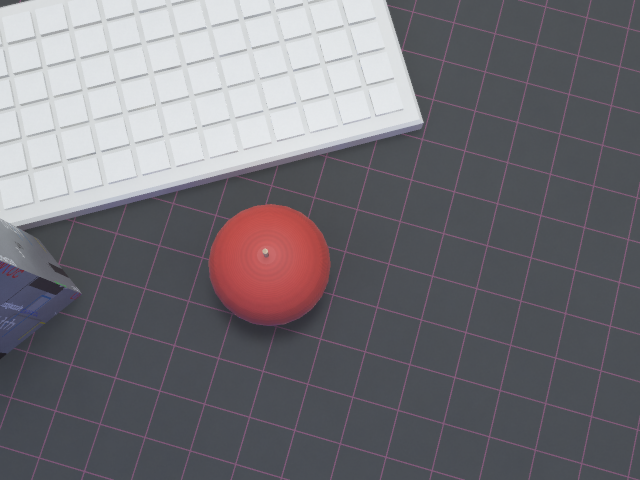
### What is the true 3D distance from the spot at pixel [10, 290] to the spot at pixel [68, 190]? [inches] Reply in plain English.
A string stretched from the spot at pixel [10, 290] to the spot at pixel [68, 190] would measure 3.5 inches.

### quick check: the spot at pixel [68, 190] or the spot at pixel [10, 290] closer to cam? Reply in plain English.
In the depth comparison of the spot at pixel [68, 190] and the spot at pixel [10, 290], the closer one is the spot at pixel [10, 290].

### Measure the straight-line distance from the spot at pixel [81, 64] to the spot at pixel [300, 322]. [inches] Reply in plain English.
In the real scene, the spot at pixel [81, 64] and the spot at pixel [300, 322] are separated by 7.5 inches, point to point.

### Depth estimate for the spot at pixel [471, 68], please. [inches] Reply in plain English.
In this image, the depth of the spot at pixel [471, 68] is roughly 17.4 inches.

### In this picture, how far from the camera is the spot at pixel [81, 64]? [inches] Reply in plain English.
The z-distance from the camera to the spot at pixel [81, 64] is 16.7 inches.

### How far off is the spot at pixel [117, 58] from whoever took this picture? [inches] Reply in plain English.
The camera is separated from the spot at pixel [117, 58] by 16.7 inches.

